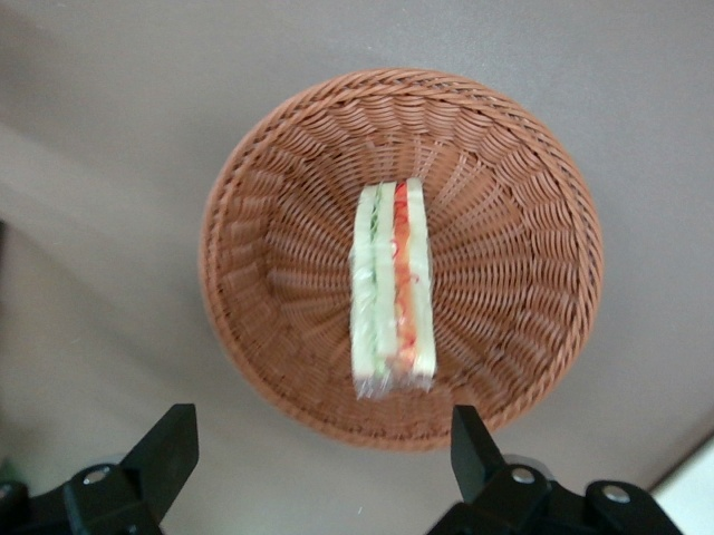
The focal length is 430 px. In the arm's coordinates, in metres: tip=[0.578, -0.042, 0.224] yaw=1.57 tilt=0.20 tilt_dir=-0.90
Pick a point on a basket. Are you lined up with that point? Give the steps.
Basket: at (268, 279)
Going straight down, the gripper lands at: (368, 305)
Error right in the picture ~ -0.101 m
Error up in the picture ~ -0.017 m (measured in the arm's xy plane; from this camera angle, the point appears above the landing spot)
Picture right, in the arm's axes = (cos(yaw), sin(yaw)) = (cos(1.57), sin(1.57)) = (0.001, 1.000)
Picture up, in the arm's axes = (-sin(yaw), cos(yaw)) = (-1.000, 0.001)
Move = error right * picture right + error up * picture up = -0.101 * (0.001, 1.000) + (-0.017) * (-1.000, 0.001) = (0.017, -0.101) m
New position = tip + move = (0.578, -0.042) + (0.017, -0.101) = (0.595, -0.143) m
Distance to move = sqrt(0.017**2 + (-0.101)**2) = 0.102 m
Lined up (within 0.02 m)? 0.102 >= 0.02, so no
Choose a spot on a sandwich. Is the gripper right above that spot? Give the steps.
Sandwich: at (392, 289)
Going straight down, the gripper lands at: (368, 305)
Error right in the picture ~ 0.014 m
Error up in the picture ~ 0.008 m
Picture right, in the arm's axes = (cos(yaw), sin(yaw)) = (cos(1.57), sin(1.57)) = (0.001, 1.000)
Picture up, in the arm's axes = (-sin(yaw), cos(yaw)) = (-1.000, 0.001)
Move = error right * picture right + error up * picture up = 0.014 * (0.001, 1.000) + 0.008 * (-1.000, 0.001) = (-0.008, 0.014) m
New position = tip + move = (0.578, -0.042) + (-0.008, 0.014) = (0.570, -0.028) m
Distance to move = sqrt((-0.008)**2 + 0.014**2) = 0.016 m
Lined up (within 0.02 m)? 0.016 < 0.02, so yes
